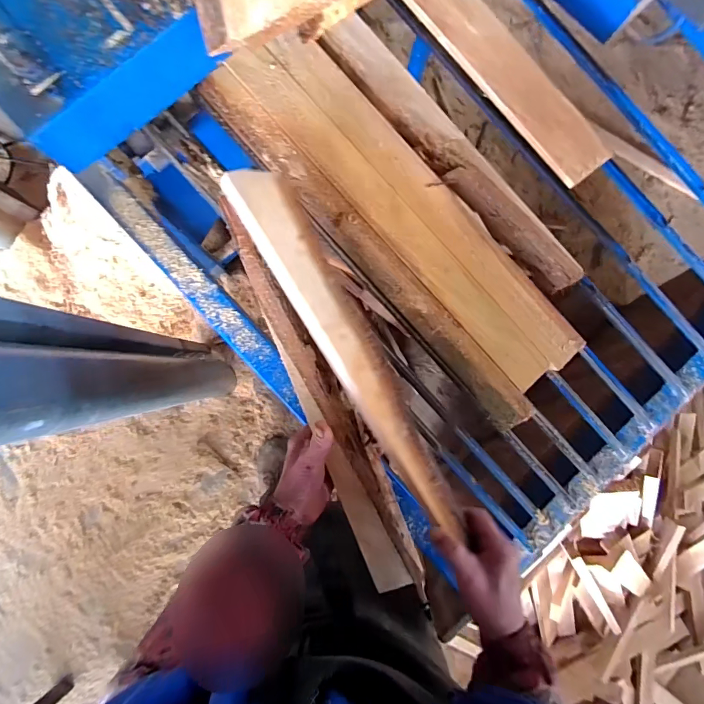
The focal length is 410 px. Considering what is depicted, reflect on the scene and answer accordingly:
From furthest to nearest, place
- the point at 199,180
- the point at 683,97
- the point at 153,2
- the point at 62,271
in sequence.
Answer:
the point at 683,97
the point at 62,271
the point at 199,180
the point at 153,2

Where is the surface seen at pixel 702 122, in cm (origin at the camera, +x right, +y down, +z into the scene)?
(128.6, -84.2, 150.0)

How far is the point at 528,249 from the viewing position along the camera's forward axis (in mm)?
541

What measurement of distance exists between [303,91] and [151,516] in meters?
1.335

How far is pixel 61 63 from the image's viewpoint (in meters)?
0.382

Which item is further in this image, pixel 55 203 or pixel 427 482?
pixel 55 203

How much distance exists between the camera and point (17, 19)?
1.257 feet

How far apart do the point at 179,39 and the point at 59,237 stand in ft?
3.825

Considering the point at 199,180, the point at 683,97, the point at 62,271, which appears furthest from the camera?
the point at 683,97

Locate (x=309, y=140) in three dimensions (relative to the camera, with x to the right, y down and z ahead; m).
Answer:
(-0.053, -0.265, 0.511)

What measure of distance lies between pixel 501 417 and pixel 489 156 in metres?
1.263

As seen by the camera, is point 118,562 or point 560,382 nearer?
point 560,382

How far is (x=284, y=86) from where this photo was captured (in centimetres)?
51.8

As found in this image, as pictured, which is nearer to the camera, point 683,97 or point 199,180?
point 199,180

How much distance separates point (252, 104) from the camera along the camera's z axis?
1.668 feet

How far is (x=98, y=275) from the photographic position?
3.913 feet

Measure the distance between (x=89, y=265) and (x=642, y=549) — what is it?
1.746 metres

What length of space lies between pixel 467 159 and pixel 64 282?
1.331m

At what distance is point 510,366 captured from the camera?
0.524 meters

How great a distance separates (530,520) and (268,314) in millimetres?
430

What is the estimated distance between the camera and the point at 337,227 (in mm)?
510

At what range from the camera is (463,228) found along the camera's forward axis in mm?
525

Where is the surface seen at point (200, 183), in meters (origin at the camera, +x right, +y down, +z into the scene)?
(-0.193, -0.214, 0.519)
